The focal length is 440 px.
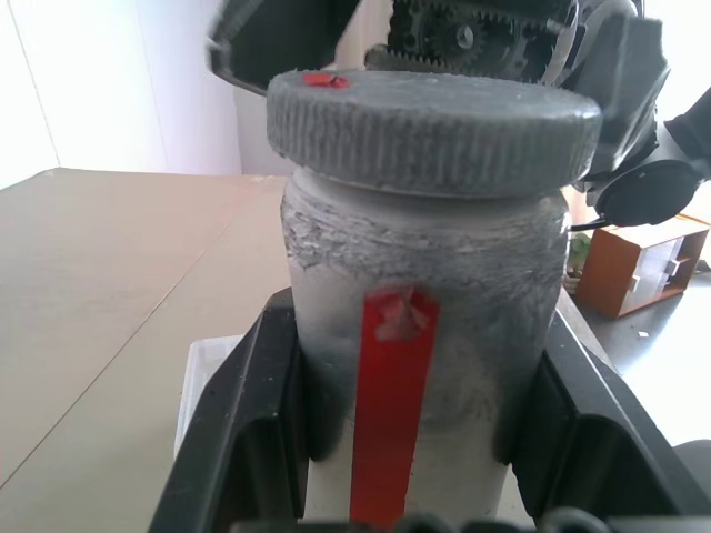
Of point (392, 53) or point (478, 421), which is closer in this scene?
point (478, 421)

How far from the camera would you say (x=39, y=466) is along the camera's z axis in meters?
0.253

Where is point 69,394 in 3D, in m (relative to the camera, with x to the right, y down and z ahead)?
(-0.203, 0.090, 0.304)

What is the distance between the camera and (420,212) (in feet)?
0.179

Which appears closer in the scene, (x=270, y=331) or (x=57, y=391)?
(x=270, y=331)

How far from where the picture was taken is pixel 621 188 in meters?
0.279

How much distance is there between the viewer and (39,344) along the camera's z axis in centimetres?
35.2

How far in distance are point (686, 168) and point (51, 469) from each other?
424 millimetres

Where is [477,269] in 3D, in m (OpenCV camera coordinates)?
(0.015, 0.000, 0.056)

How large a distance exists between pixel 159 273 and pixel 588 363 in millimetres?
461

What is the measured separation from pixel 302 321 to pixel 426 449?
27 mm

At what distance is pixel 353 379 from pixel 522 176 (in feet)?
0.119

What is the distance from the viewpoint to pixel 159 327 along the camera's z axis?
377mm

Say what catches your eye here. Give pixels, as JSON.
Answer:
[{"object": "silvery red-striped jar", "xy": [417, 334]}]

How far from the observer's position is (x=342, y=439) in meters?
0.071

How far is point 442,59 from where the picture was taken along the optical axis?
0.116 meters

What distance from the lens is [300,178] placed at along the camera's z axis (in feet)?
0.202

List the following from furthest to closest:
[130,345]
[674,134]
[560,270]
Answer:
[130,345] > [674,134] > [560,270]
